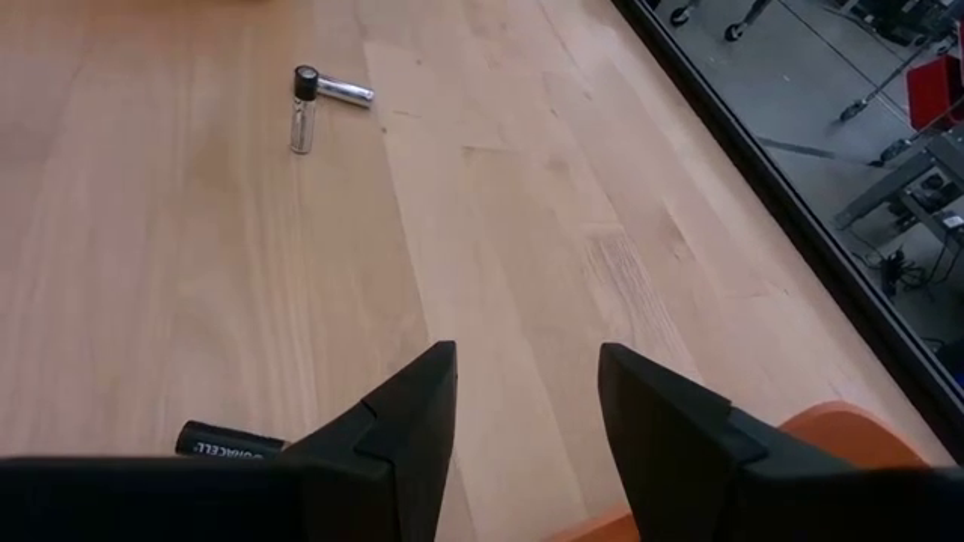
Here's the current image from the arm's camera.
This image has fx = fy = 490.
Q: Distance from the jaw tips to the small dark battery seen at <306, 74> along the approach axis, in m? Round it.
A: Approximately 0.12 m.
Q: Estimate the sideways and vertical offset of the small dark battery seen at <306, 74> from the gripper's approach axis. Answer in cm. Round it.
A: The gripper should go 9 cm left and 6 cm up.
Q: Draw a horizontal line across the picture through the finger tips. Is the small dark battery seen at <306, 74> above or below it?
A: In the picture, the small dark battery seen at <306, 74> is above the finger tips.
